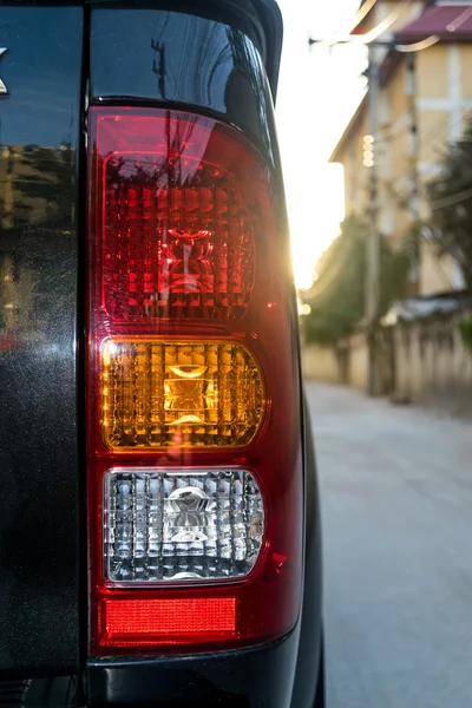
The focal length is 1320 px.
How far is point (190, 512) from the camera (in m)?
1.047
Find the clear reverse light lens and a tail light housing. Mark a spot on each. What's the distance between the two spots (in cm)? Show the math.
Clear reverse light lens: at (181, 524), depth ≈ 104.4 cm
Tail light housing: at (191, 391), depth ≈ 105.1 cm
Difference across the image ≈ 10.5 cm
Depth difference = 105.1 - 104.4 = 0.7 cm
Straight-line distance = √(difference across the image² + depth difference²) = √(10.5² + 0.7²) = 10.5 cm
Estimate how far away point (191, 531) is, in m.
1.045
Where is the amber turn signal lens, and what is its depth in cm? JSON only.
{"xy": [179, 394], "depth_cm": 105.0}
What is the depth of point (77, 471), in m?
1.043
